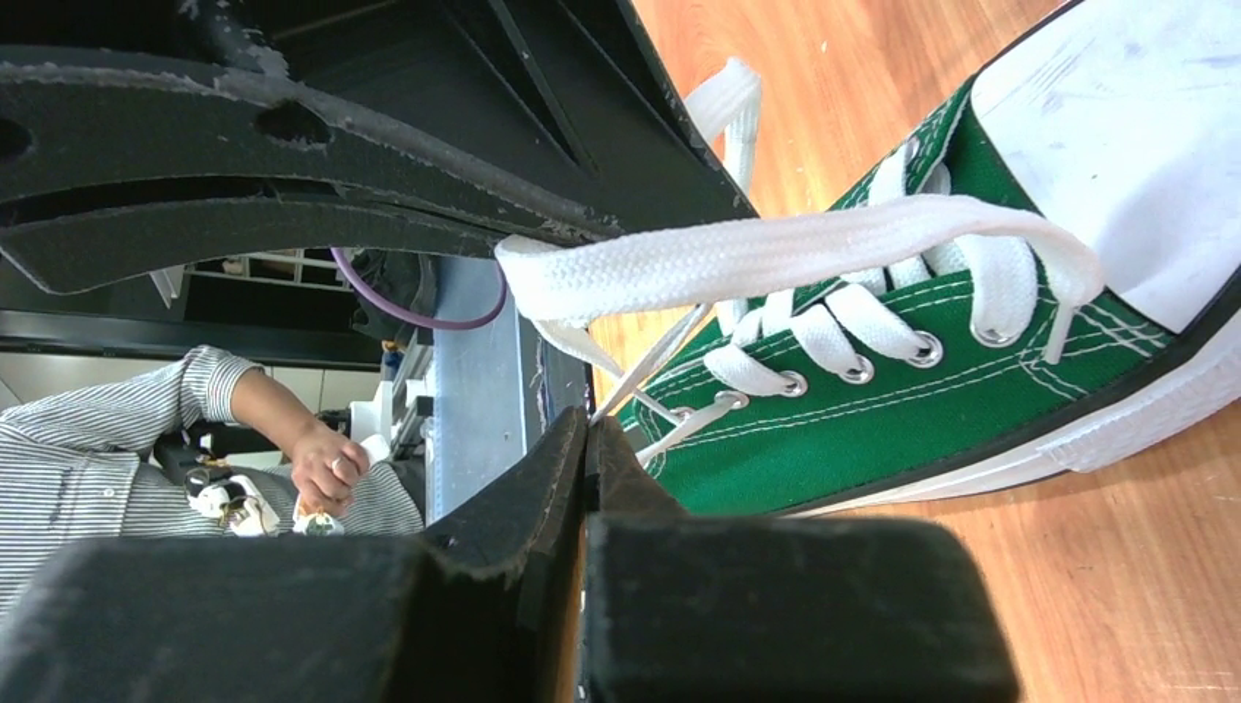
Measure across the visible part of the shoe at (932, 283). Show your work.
Real size ≈ 8.5 cm
Opposite edges: (881, 161), (1016, 484)
Size in pixels = sqrt((1016 - 881)^2 + (484 - 161)^2) = 350 px
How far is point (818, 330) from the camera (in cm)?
15.6
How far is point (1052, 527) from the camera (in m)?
0.157
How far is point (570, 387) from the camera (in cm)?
45.1
